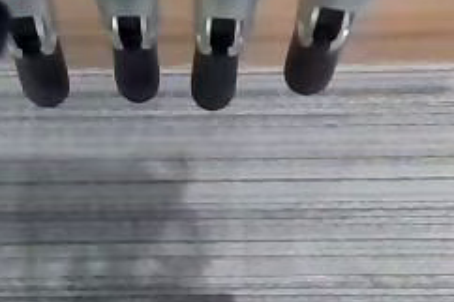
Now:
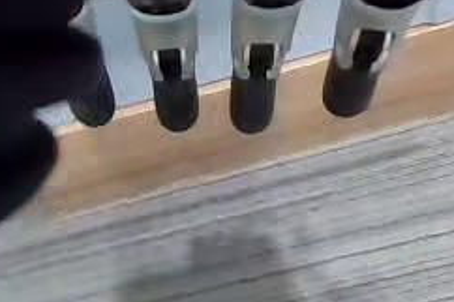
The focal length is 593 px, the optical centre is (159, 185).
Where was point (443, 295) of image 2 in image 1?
[437, 235]
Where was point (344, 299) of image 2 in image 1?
[338, 219]
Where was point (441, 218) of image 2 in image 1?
[453, 164]
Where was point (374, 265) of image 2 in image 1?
[379, 194]
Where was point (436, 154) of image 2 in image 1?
out of view
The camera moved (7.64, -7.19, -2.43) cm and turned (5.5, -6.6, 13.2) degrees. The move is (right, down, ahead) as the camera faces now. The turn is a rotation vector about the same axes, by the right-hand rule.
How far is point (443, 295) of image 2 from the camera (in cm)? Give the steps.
Same point in image 1: (437, 235)
Lens distortion: small
Corrected for the turn = (437, 235) rotated by (-5.5, 6.6, -13.2) degrees = (539, 219)
Disparity in x = 539 - 443 = 96 px
Pixels from centre = 539 - 159 = 380 px
Depth = (focal length * move right - pixels from centre * move ahead) / disparity = (593 * 7.64 - 380 * (-2.43)) / 96 = (4530.52 - (-923.4)) / 96 = 5453.92 / 96 = 56.8 cm
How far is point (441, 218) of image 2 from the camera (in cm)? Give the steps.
Same point in image 1: (453, 164)
Lens distortion: small
Corrected for the turn = (453, 164) rotated by (-5.5, 6.6, -13.2) degrees = (535, 142)
Disparity in x = 535 - 441 = 94 px
Pixels from centre = 535 - 159 = 376 px
Depth = (focal length * move right - pixels from centre * move ahead) / disparity = (593 * 7.64 - 376 * (-2.43)) / 94 = (4530.52 - (-913.68)) / 94 = 5444.2 / 94 = 57.9 cm
